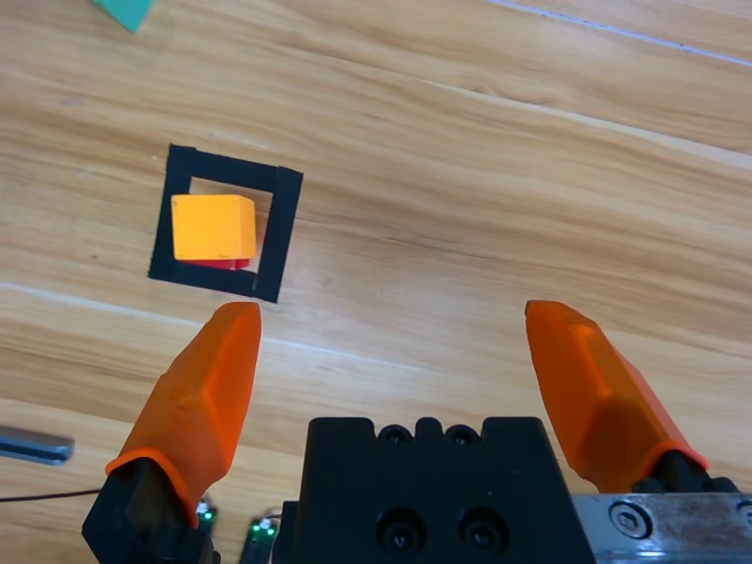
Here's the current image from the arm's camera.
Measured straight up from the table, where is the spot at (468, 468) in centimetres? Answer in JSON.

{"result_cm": 29.1}

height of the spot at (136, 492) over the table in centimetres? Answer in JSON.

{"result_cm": 28.4}

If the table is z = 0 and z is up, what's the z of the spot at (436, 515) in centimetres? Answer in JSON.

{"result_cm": 29.8}

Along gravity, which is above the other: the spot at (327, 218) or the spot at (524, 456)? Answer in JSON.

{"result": "spot at (524, 456)"}

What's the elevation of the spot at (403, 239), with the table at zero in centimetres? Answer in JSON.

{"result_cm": 0.0}

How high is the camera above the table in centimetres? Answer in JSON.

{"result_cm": 35.9}

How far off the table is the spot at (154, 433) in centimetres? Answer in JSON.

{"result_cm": 27.2}

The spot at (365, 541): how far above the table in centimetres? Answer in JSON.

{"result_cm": 30.1}

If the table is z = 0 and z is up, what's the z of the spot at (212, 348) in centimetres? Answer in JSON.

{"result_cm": 24.6}

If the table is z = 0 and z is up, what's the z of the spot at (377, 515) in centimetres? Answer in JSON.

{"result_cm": 29.8}

